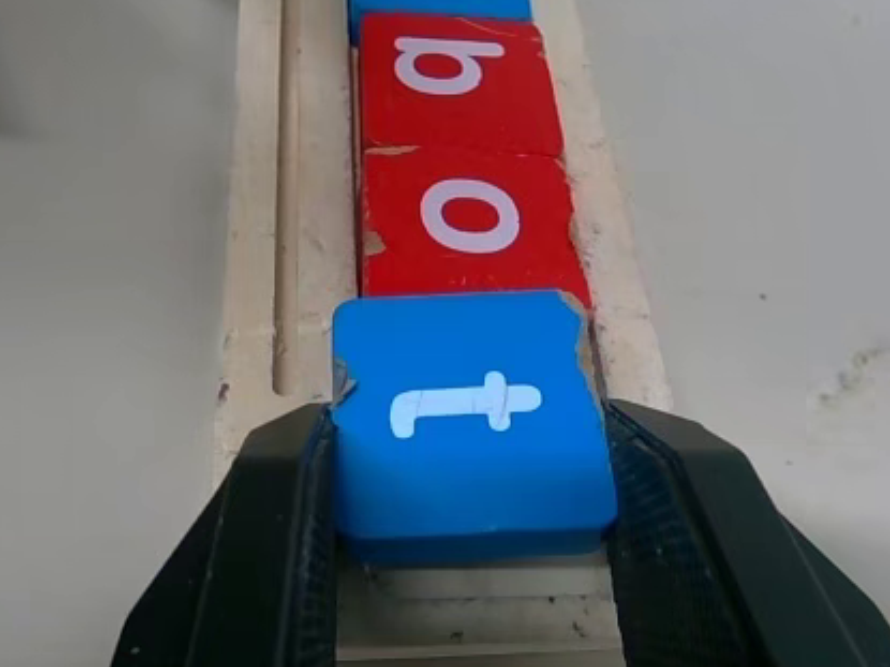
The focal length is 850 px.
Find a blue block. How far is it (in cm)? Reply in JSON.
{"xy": [472, 451], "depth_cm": 8.9}
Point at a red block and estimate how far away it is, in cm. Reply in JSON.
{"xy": [445, 80], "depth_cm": 12.9}
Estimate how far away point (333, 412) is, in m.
0.093
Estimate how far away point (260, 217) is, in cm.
12.4
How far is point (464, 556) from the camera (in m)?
0.088
